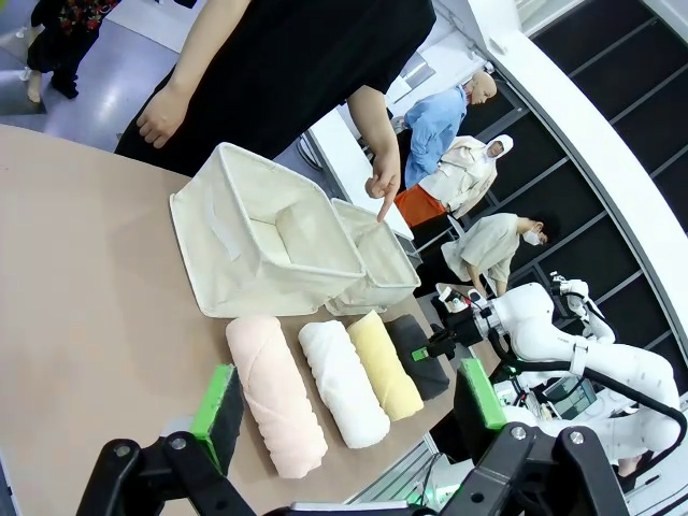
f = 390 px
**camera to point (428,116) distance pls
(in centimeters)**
184.0 centimeters

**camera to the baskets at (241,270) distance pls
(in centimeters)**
48.6 centimeters

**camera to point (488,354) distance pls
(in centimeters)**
212.1 centimeters

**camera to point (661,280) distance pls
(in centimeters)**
304.4 centimeters

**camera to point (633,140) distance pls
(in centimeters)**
313.9 centimeters

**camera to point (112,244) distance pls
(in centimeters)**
43.5 centimeters

